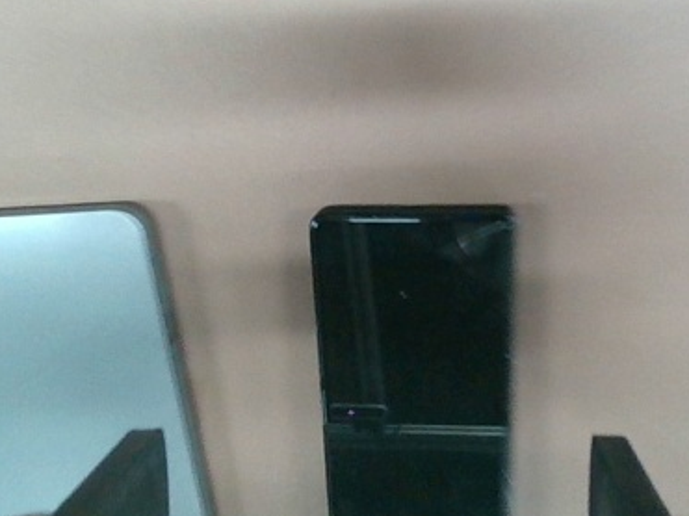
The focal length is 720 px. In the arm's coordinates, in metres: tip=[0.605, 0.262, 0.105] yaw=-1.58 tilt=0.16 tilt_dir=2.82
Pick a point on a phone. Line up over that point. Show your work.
Phone: pixel (411, 279)
Where the gripper would land: (413, 285)
Offset right in the image ≈ -0.001 m
Offset up in the image ≈ 0.003 m
Image right, in the arm's axes = (cos(yaw), sin(yaw)) = (cos(-1.58), sin(-1.58)) = (-0.009, -1.000)
Image up, in the arm's axes = (-sin(yaw), cos(yaw)) = (1.000, -0.009)
Move = offset right × image right + offset up × image up = -0.001 × (-0.009, -1.000) + 0.003 × (1.000, -0.009) = (0.003, 0.001) m
Target = tip + move = (0.605, 0.262) + (0.003, 0.001) = (0.608, 0.263) m
Length of the move = √(0.003² + 0.001²) = 0.003 m
Already lined up (within 0.02 m)? 0.003 < 0.02, so yes
